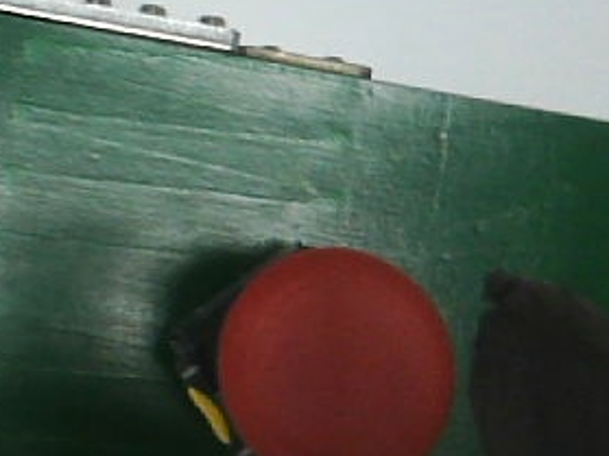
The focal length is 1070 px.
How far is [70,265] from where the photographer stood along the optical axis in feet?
0.798

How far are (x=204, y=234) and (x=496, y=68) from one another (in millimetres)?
128

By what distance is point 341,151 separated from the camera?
256 mm

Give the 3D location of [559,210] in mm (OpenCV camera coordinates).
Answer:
(60, -5, 266)

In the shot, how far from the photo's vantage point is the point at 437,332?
0.608 ft

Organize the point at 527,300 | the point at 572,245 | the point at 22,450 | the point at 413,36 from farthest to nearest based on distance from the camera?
the point at 413,36 > the point at 572,245 > the point at 22,450 > the point at 527,300

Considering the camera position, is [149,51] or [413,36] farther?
[413,36]

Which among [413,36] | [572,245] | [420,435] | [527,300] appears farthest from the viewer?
[413,36]

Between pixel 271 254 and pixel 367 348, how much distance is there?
0.250 feet

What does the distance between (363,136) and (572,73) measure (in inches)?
4.33

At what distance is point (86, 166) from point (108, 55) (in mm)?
27

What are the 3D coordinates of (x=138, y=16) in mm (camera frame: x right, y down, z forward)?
(-38, -49, 244)

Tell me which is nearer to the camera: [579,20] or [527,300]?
[527,300]

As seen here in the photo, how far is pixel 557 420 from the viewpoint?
106mm

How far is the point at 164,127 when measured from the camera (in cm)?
24.8

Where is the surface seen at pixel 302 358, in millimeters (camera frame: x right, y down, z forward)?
(-1, 21, 178)

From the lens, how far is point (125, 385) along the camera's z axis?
24.5 cm

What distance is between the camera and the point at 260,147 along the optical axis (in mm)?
252

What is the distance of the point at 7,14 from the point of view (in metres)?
0.240

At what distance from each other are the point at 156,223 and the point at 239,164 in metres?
0.024

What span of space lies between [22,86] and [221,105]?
47 mm

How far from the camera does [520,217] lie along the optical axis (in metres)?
0.264

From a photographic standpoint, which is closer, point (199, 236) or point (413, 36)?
point (199, 236)
